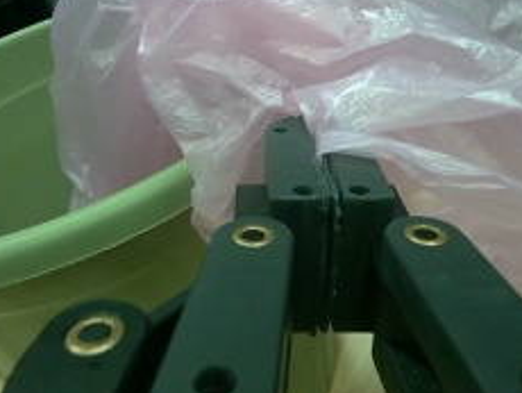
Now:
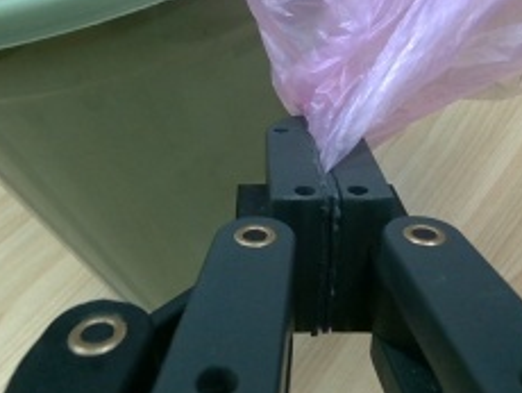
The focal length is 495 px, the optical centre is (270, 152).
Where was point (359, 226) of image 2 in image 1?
on the gripper
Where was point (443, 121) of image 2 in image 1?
hidden
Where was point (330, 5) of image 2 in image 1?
hidden
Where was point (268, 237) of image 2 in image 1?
on the gripper
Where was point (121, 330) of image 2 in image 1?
on the gripper
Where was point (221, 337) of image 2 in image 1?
on the gripper
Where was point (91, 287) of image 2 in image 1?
out of view
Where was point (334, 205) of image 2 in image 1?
on the gripper
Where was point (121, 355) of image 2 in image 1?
on the gripper
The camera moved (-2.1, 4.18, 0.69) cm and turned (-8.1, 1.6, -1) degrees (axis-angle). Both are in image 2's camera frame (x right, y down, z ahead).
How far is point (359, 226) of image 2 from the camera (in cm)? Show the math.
Same point in image 1: it moves with the camera, so can't triangulate
Depth: about 8.5 cm
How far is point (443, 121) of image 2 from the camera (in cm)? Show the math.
Same point in image 1: hidden, so can't triangulate
Depth: about 34.3 cm
